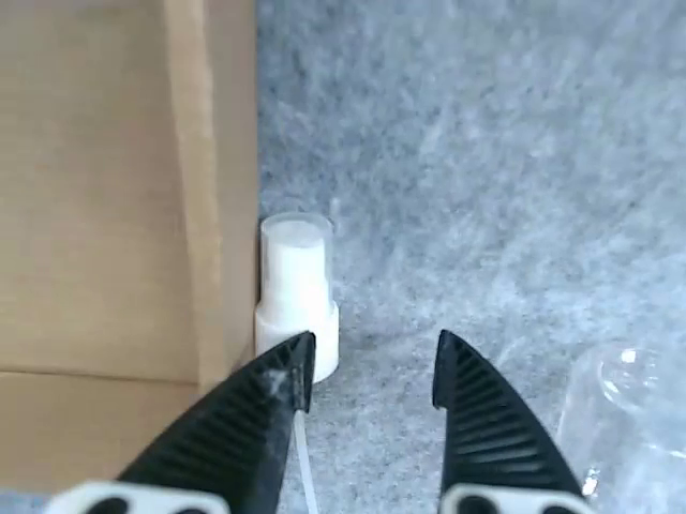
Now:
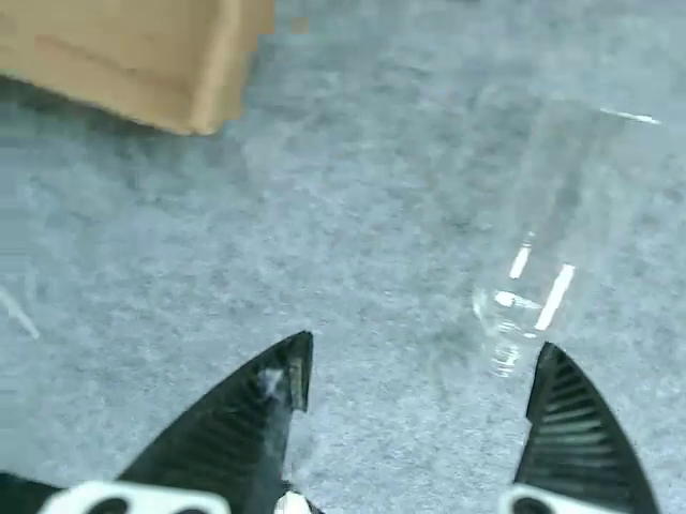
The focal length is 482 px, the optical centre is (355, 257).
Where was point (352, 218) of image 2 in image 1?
[369, 474]
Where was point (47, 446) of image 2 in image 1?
out of view
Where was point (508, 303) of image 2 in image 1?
out of view
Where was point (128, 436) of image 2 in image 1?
out of view
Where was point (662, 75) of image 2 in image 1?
out of view
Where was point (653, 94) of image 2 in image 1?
out of view
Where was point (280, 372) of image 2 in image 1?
on the gripper
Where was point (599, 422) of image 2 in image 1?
on the gripper
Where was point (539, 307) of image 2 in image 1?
out of view
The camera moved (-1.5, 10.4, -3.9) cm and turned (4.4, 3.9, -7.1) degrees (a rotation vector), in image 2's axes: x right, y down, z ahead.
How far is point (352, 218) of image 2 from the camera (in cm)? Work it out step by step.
In image 1: (369, 474)
Lens distortion: small
Corrected for the turn = (369, 474) rotated by (-4.4, -3.9, 7.1) degrees = (306, 519)
Parallax in y = 519 − 218 = 301 px
Pixels from centre = 519 − 257 = 262 px
Depth = (focal length × move down − pixels from centre × move ahead) ÷ parallax = (482 × 10.4 − 262 × (-3.9)) ÷ 301 = (5012.8 − (-1021.8)) ÷ 301 = 6034.6 ÷ 301 = 20.0 cm
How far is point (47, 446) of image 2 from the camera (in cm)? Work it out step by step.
In image 1: out of view, so can't triangulate
Depth by eye ≈ 26.0 cm
